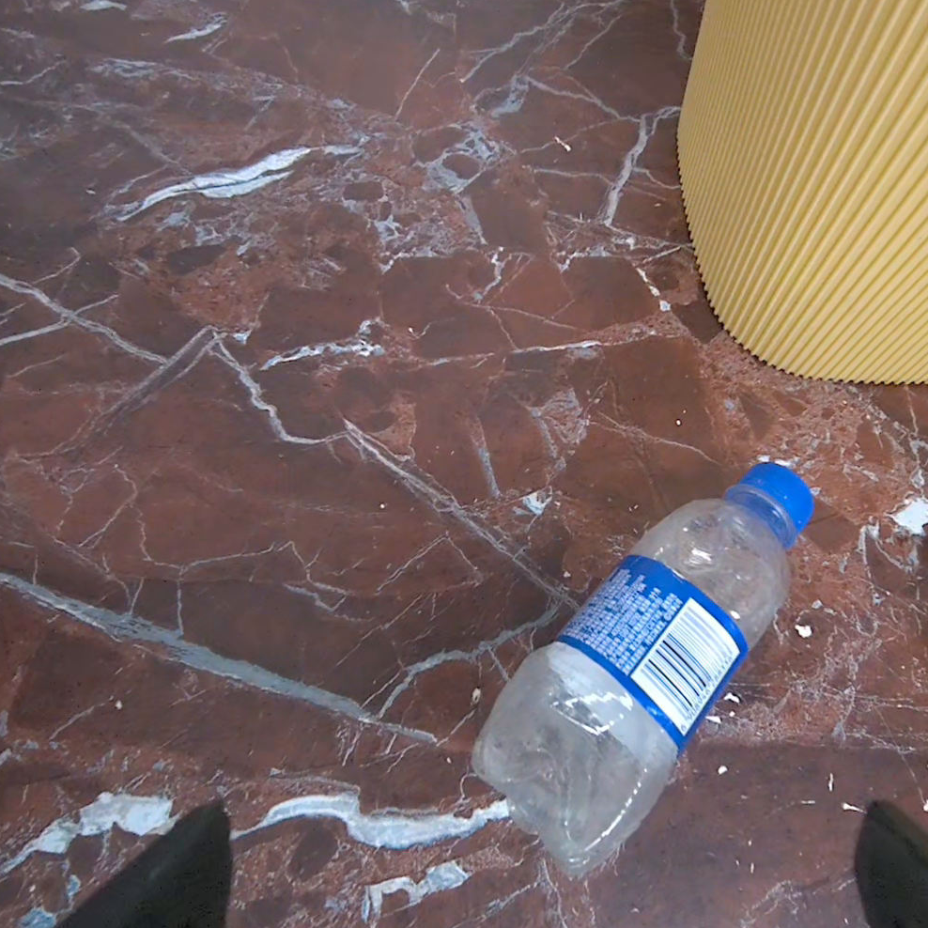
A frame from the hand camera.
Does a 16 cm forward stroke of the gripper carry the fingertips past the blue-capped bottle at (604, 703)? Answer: yes
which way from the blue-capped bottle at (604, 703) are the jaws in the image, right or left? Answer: left
